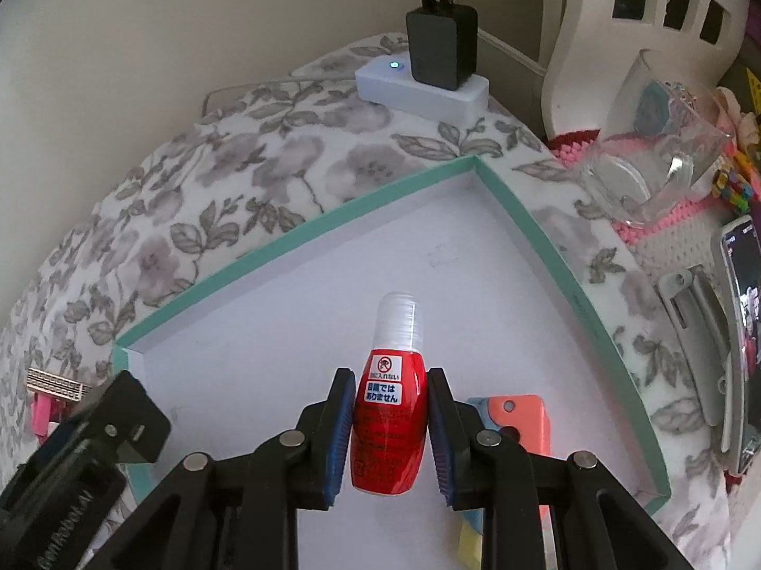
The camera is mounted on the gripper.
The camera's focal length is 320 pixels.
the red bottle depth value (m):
0.10
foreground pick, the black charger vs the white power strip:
black charger
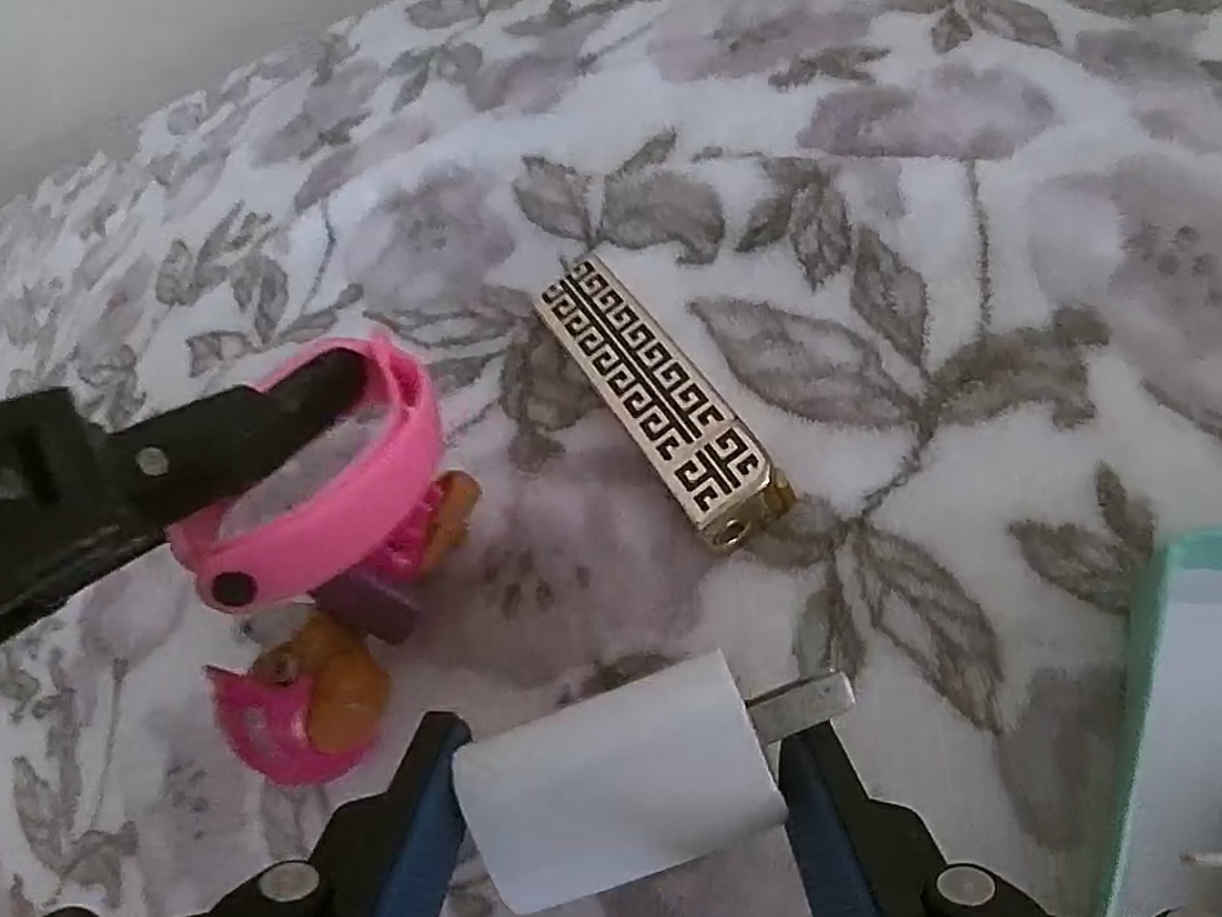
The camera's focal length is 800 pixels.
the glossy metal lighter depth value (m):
0.16
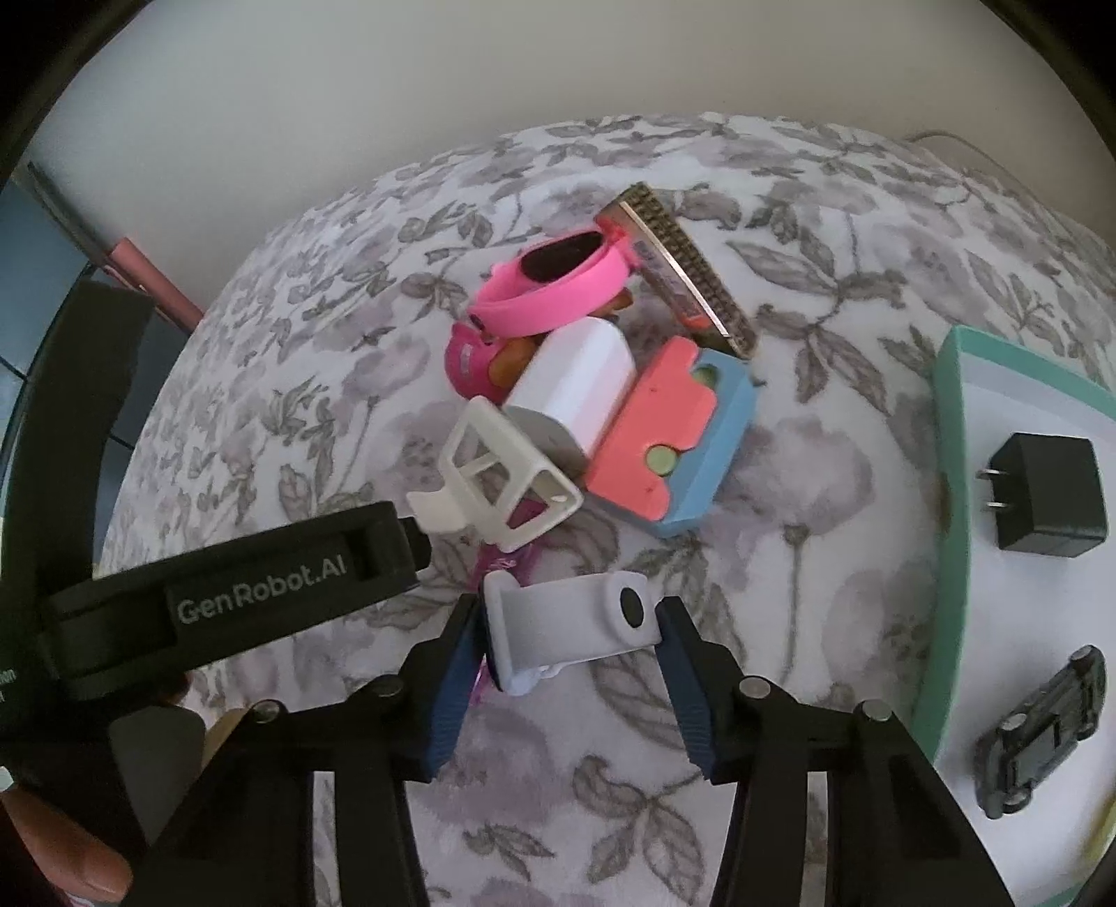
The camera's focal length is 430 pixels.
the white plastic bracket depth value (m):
0.09
